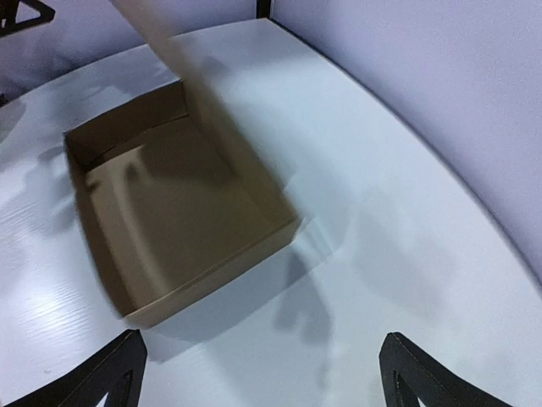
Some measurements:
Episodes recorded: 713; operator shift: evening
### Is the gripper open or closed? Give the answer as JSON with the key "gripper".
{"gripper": "open"}

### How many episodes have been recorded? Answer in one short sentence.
So far, 713 episodes have been recorded.

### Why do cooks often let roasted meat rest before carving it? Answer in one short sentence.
Resting helps the meat keep more of its juices when it is cut.

### How far does the camera sit from the point at (439, 218), in centimetres? Reply in plain English.
The camera is 34.1 cm from the point at (439, 218).

### So is the box @ (179, 213) further from the camera than 20 cm, would you say?
yes

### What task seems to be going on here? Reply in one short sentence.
The gripper seems to be working near an open cardboard box, perhaps to handle it or its flap.

### is the point at (493, 316) behind the point at (302, 127) depth-wise
no

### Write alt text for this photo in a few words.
Empty brown box on a white table

